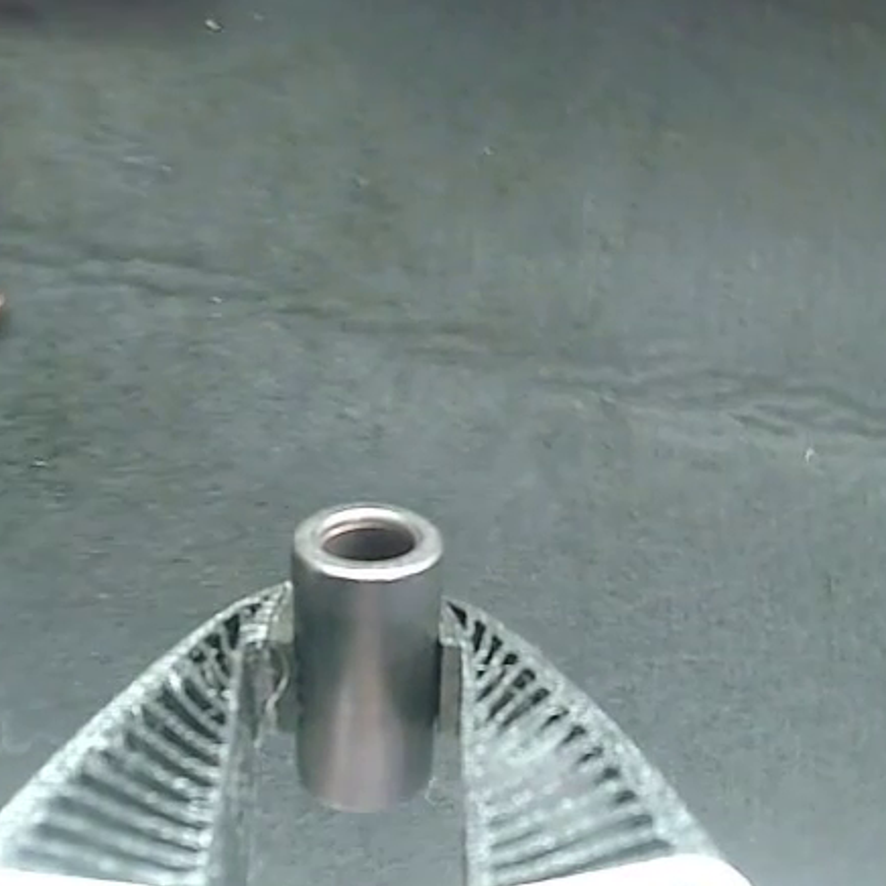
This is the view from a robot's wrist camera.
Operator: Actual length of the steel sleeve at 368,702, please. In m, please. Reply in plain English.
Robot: The actual length of the steel sleeve at 368,702 is close to 0.041 metres.
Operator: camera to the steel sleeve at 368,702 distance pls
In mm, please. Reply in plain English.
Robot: The steel sleeve at 368,702 sits 118 millimetres from the camera.
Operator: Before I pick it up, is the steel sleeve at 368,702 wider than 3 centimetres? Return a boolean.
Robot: False
